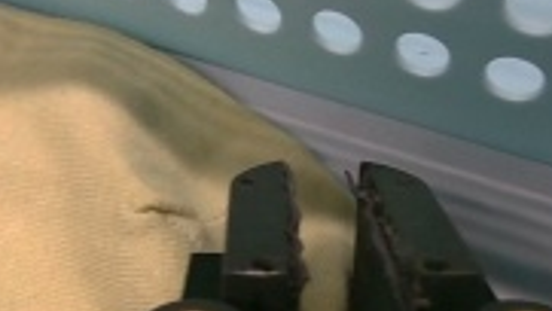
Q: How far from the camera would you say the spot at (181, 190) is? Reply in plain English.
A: It's roughly 10.5 centimetres from the lens.
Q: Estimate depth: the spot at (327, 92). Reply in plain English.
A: The camera is 13.0 centimetres from the spot at (327, 92).
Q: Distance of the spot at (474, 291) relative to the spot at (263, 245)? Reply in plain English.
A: I get 2.4 centimetres.
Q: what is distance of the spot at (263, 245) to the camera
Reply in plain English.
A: About 7.7 centimetres.
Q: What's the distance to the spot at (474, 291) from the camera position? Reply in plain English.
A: 7.2 centimetres, roughly.
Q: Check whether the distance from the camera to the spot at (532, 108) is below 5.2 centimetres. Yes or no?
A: No.
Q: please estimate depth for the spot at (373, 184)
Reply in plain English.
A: Its depth is about 9.2 centimetres.
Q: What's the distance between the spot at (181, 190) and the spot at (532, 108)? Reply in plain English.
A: Close to 5.8 centimetres.
